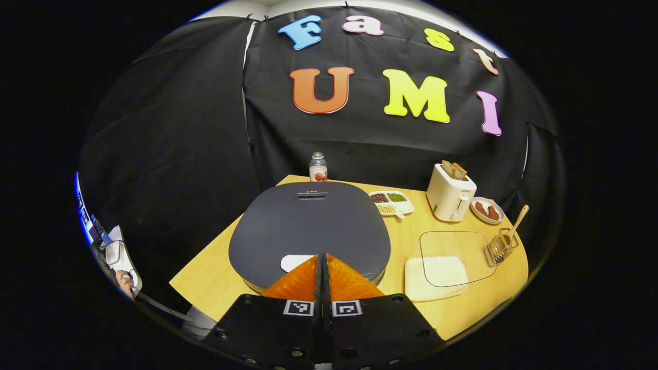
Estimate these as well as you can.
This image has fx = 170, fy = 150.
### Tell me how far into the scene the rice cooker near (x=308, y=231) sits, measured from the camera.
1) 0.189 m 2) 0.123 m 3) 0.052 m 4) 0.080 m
1

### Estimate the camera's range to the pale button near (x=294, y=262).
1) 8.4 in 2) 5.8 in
2

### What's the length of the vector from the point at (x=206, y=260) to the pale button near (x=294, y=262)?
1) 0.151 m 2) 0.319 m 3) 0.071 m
2

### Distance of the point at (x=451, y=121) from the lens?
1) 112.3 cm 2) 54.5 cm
2

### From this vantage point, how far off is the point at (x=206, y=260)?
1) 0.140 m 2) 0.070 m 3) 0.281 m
3

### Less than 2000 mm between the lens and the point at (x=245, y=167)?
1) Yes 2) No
1

